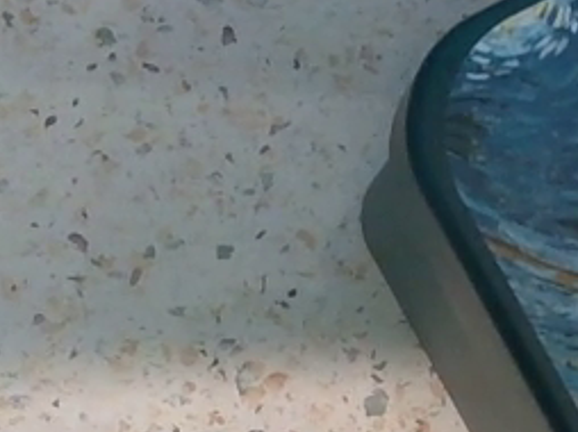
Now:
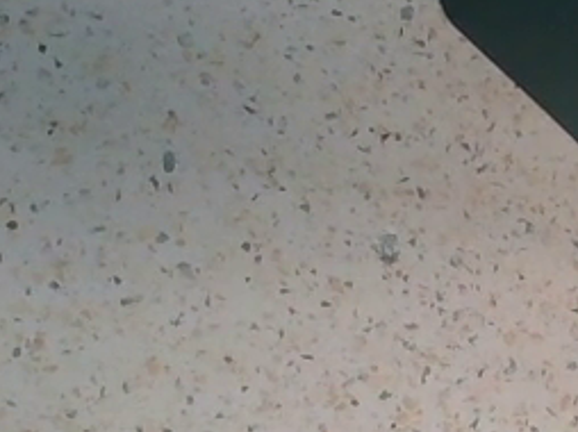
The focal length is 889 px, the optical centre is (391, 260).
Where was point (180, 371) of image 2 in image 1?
out of view
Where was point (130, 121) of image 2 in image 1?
out of view
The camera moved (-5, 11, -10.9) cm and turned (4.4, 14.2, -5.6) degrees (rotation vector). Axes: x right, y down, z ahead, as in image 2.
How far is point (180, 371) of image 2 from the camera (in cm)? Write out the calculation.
In image 1: out of view, so can't triangulate
Depth by eye ≈ 22.3 cm
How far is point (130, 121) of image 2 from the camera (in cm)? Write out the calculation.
In image 1: out of view, so can't triangulate
Depth by eye ≈ 22.7 cm
